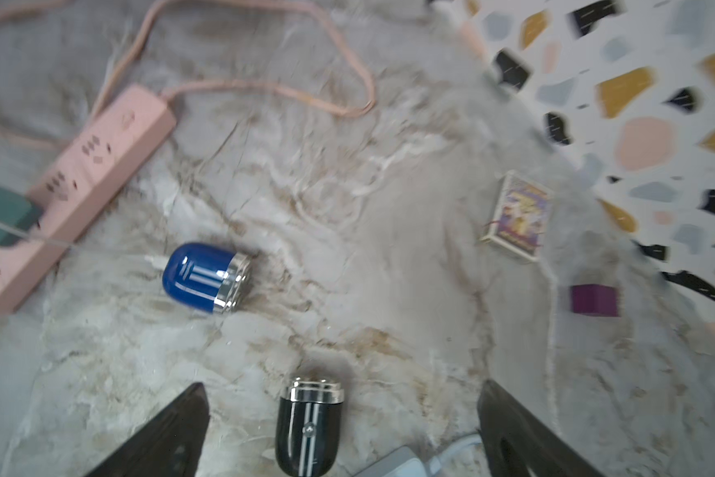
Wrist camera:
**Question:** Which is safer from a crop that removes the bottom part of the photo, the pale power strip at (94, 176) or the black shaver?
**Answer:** The pale power strip.

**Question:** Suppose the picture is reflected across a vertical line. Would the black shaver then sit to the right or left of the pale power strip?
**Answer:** Left.

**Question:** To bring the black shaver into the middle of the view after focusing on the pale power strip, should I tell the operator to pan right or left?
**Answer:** Right.

